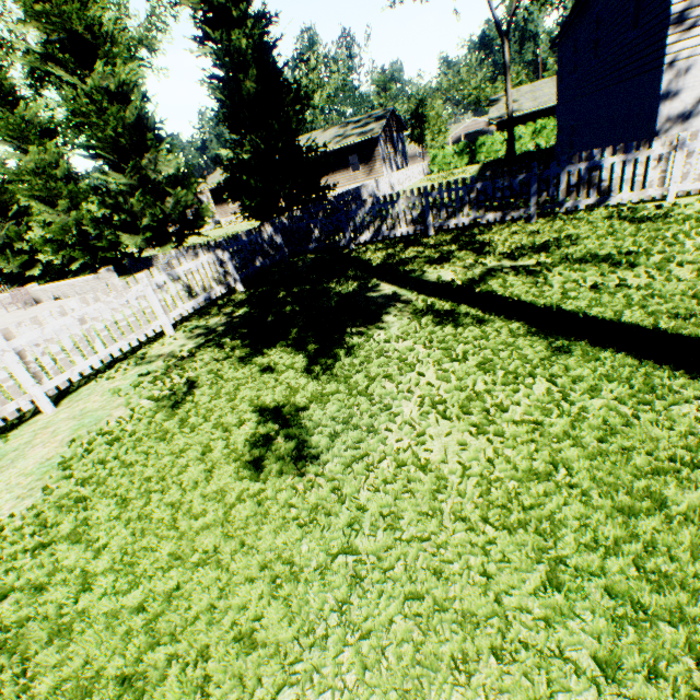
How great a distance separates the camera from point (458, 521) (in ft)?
7.57

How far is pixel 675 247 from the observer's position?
5.24 m

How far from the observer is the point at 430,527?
2.34m

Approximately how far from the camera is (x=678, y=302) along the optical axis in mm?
3928

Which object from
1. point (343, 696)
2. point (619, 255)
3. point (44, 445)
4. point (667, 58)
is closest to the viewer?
point (343, 696)

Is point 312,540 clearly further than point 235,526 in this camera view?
No

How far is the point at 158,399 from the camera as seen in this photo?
16.7ft

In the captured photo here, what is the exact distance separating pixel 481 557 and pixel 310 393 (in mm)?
2564

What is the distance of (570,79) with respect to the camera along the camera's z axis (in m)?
18.1

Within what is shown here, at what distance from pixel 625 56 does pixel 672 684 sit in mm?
14504

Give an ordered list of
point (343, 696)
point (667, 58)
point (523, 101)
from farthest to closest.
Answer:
point (523, 101) > point (667, 58) > point (343, 696)

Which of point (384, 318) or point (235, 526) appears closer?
point (235, 526)

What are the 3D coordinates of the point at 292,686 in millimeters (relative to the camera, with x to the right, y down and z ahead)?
(-298, 1745, 1815)

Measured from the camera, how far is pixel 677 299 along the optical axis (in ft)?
13.1

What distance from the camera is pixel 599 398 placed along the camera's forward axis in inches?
120

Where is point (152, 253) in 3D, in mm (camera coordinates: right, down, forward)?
(-18297, -8971, 32438)

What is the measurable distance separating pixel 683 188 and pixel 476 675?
10.1 metres

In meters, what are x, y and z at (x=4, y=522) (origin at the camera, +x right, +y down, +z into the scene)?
(-3.45, 1.72, 3.50)

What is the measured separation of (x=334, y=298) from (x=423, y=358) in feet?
10.9

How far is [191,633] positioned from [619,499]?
2.80 m

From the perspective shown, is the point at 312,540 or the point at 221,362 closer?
the point at 312,540

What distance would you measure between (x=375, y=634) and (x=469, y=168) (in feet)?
104

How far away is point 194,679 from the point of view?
195 centimetres
